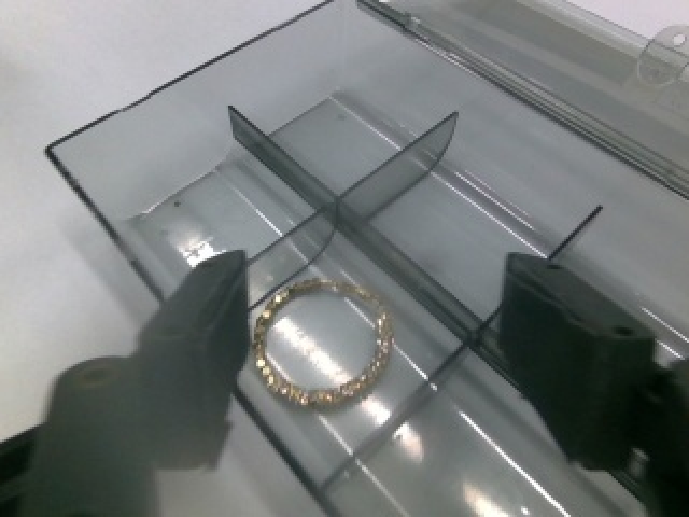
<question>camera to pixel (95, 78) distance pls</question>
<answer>Somewhere near 21.7 centimeters.</answer>
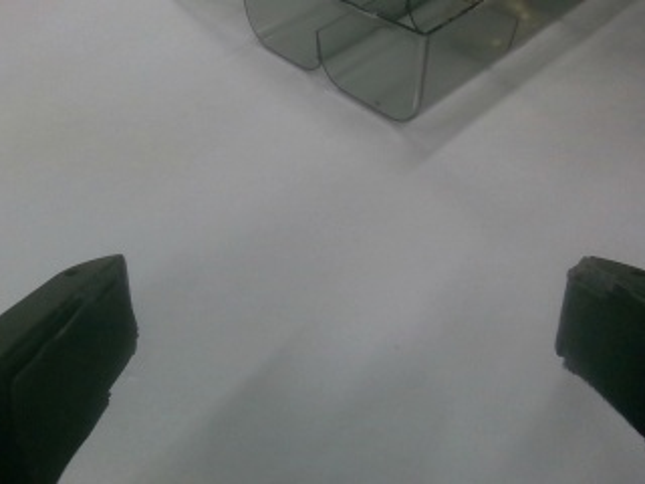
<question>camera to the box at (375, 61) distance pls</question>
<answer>Somewhere near 18.0 centimeters.</answer>
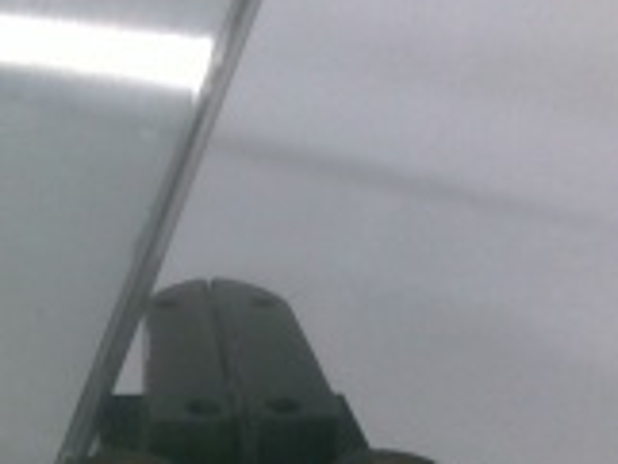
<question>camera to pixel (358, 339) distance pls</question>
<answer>Somewhere near 13.9 centimeters.</answer>
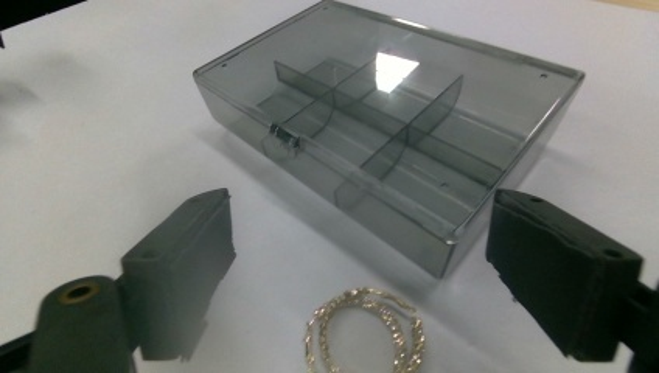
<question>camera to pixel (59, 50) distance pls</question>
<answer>Somewhere near 36.3 centimeters.</answer>
